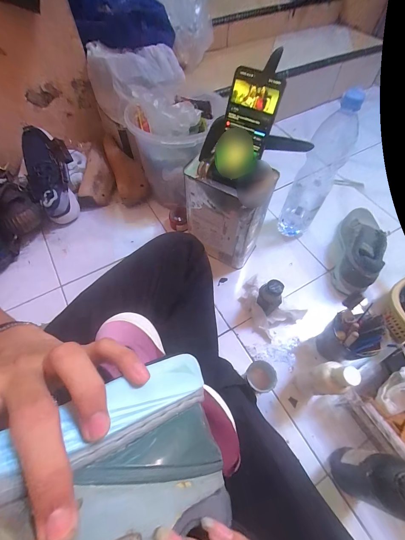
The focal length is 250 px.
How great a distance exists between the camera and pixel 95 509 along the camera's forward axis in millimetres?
113

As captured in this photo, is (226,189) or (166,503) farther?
(226,189)

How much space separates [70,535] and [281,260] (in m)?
0.633

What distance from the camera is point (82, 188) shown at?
0.713 meters

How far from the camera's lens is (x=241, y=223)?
49.4 cm

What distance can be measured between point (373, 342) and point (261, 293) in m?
0.203

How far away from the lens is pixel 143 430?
0.144 metres

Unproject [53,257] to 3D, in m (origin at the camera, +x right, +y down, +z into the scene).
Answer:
(-0.388, -0.032, 0.651)

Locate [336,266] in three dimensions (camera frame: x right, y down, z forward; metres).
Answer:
(0.339, -0.009, 0.630)

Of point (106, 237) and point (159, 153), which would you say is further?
point (106, 237)

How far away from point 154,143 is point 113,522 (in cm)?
58.6

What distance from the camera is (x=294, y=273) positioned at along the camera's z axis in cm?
64.1

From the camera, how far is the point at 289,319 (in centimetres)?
57.2

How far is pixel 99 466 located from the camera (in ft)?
0.416

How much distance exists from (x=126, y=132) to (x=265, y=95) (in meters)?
0.463

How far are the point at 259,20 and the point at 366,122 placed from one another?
0.622 metres

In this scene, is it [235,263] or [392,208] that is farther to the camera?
[392,208]

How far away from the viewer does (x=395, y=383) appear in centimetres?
41.9

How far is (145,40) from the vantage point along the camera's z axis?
0.718 metres

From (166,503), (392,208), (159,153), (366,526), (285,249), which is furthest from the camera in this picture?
(392,208)

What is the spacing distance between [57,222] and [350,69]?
1299 mm

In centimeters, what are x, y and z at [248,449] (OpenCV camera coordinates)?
(6.5, 25.3, 35.2)

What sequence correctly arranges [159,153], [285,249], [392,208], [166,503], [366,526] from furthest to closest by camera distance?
1. [392,208]
2. [285,249]
3. [159,153]
4. [366,526]
5. [166,503]
